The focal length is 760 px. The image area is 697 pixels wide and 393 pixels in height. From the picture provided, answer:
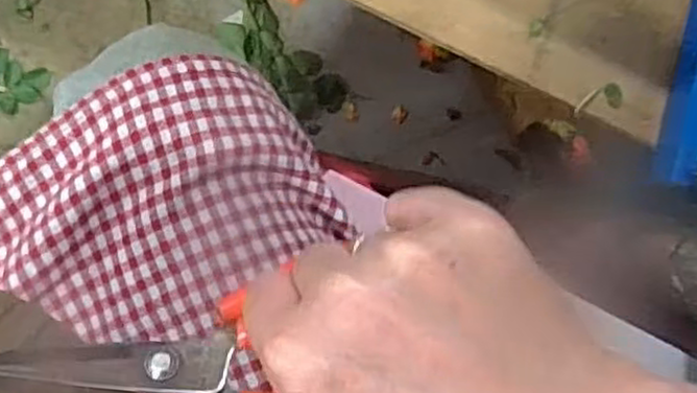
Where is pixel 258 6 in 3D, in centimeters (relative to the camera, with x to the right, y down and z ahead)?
(-10.6, -21.7, 87.1)

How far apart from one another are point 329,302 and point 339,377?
2.0cm

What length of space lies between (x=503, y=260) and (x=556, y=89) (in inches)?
17.15

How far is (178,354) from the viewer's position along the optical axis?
233 mm

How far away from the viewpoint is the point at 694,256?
0.61 m

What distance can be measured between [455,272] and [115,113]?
0.24m

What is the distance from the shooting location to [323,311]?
0.20 meters

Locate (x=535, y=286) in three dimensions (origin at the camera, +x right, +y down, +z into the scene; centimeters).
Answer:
(4.8, 2.4, 21.0)

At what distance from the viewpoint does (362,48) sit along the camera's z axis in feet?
2.94

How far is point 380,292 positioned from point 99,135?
0.24m

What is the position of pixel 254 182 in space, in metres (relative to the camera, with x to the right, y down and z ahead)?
(-0.052, -0.007, 0.407)

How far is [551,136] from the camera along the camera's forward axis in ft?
2.96

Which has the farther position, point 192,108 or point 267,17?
point 267,17

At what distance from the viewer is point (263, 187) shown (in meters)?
0.41

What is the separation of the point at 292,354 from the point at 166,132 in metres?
0.21

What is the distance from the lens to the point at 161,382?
229 mm

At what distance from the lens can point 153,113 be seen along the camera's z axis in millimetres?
384

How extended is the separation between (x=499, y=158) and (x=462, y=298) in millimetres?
768

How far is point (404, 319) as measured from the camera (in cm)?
19.9
